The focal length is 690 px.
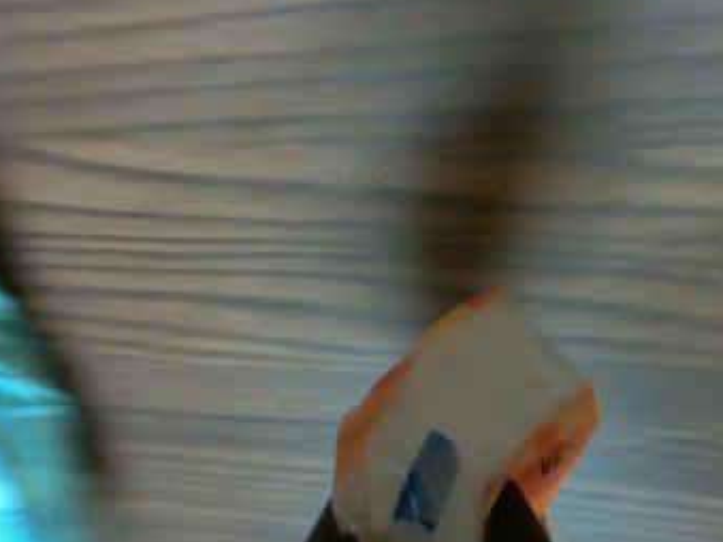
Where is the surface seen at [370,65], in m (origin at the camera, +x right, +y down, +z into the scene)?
(0.002, -0.045, 0.151)

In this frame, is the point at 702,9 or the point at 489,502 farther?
the point at 702,9

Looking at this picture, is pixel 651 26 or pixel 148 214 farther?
pixel 148 214

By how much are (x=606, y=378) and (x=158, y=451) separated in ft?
0.408

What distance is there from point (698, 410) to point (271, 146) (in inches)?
4.77

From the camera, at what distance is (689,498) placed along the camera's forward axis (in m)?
0.171

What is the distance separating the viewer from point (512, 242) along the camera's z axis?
158mm

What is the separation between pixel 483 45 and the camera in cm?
14.4

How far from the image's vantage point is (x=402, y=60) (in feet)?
0.490

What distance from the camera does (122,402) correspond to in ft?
0.653

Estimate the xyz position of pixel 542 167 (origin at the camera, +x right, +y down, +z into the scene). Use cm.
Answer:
(4.1, -2.3, 15.0)

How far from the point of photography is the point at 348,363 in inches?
7.05

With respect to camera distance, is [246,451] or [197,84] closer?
[197,84]

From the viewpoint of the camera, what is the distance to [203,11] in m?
0.156

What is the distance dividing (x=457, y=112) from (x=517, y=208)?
0.084ft

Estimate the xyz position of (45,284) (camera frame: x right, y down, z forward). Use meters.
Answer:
(-0.081, 0.003, 0.191)

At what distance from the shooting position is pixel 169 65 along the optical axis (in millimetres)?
162

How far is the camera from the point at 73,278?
0.188m

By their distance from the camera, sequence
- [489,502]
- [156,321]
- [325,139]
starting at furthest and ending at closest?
1. [156,321]
2. [325,139]
3. [489,502]

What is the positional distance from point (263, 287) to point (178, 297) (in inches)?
0.92

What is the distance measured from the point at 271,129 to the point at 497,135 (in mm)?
52

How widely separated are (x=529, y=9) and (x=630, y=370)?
8.7 cm

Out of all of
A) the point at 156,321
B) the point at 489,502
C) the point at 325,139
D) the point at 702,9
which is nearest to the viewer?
the point at 489,502
